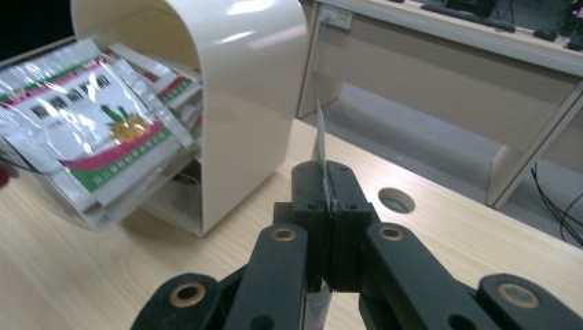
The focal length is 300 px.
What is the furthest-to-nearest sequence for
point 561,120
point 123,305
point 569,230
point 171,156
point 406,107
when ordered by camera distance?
point 406,107 → point 569,230 → point 561,120 → point 123,305 → point 171,156

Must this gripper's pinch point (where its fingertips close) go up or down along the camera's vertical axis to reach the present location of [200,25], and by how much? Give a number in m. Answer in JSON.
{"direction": "up", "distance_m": 0.094}

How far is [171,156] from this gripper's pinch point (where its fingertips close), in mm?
128

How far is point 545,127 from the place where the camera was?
3.961 feet

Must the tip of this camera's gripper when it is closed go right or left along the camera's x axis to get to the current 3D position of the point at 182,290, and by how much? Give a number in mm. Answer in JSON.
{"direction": "left", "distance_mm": 30}

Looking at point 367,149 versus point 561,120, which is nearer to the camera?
point 561,120

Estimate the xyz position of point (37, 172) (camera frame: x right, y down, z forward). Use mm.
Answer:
(-124, 3, 145)

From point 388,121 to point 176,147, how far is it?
76.50 inches

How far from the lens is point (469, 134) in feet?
6.64

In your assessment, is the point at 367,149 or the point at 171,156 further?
the point at 367,149

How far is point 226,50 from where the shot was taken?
0.648 ft

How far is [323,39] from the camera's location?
1528 millimetres

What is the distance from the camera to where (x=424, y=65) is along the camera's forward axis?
4.392 ft

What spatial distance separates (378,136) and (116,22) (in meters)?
1.69

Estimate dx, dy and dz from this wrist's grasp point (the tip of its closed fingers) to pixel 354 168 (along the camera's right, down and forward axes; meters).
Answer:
(0.084, -0.005, 0.321)

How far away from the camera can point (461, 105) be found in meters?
1.34

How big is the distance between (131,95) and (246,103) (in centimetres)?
8.4

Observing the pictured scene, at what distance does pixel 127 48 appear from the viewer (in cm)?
25.3

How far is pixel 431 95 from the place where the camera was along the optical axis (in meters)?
1.39

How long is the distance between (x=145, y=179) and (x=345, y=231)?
157mm

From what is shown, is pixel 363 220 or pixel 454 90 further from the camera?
pixel 454 90

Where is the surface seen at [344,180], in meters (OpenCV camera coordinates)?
(0.017, 0.005, 0.095)

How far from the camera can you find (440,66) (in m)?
1.31

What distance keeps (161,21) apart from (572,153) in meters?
1.59

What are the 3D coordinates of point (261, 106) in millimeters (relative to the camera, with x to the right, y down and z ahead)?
(-25, -53, 267)

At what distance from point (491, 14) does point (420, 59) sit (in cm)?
56.5

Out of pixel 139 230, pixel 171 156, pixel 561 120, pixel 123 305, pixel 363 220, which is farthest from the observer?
pixel 561 120
